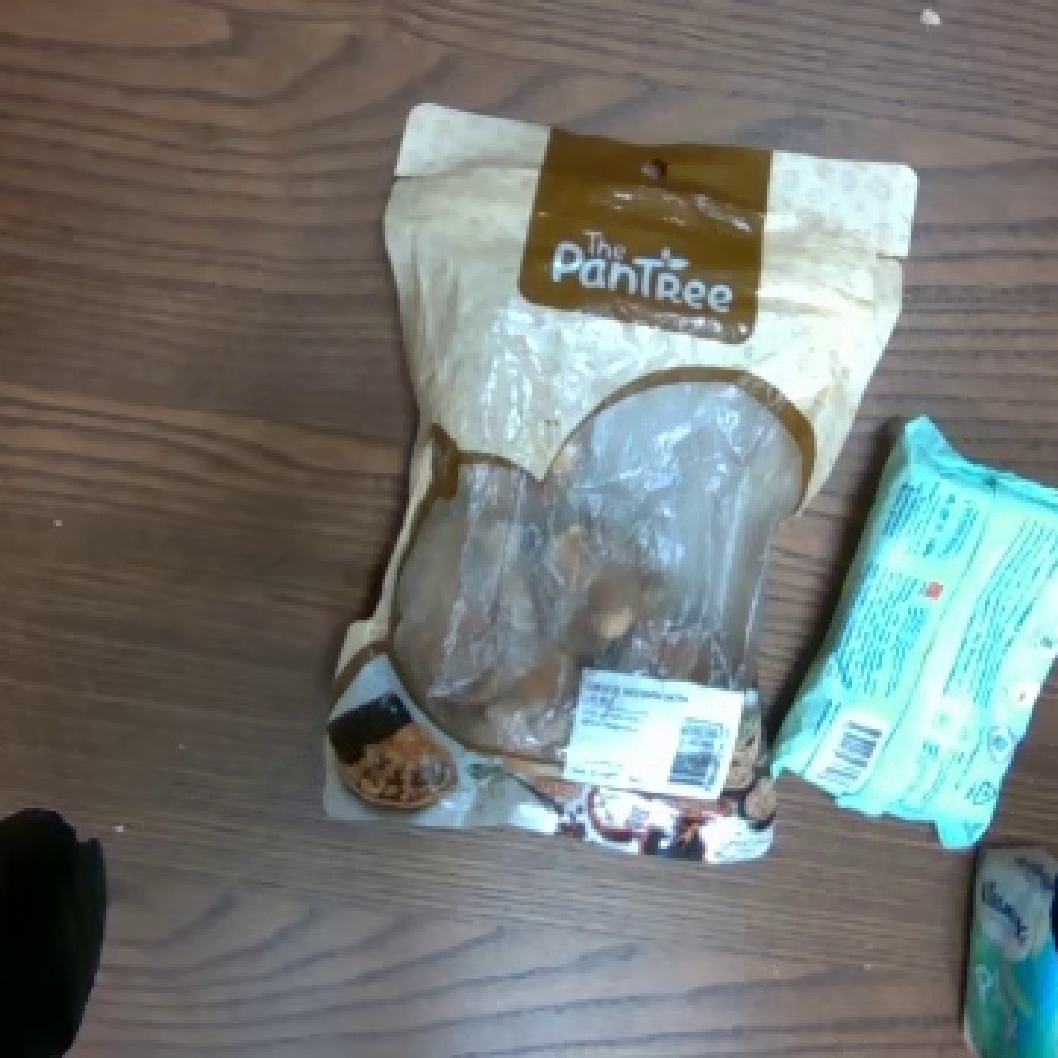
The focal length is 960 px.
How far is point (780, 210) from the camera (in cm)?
29.1
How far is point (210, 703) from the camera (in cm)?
32.1
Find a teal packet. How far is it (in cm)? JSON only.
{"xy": [985, 545], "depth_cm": 29.2}
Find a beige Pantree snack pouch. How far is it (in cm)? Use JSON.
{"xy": [650, 289], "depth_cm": 28.0}
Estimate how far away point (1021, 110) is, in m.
0.306
